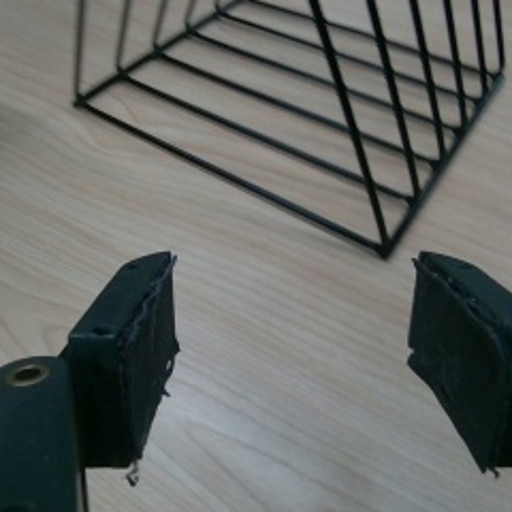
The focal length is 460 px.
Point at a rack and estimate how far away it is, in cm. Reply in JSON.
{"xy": [314, 94], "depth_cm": 26.2}
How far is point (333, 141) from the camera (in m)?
0.238
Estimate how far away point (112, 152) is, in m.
0.237
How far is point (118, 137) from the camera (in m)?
0.244
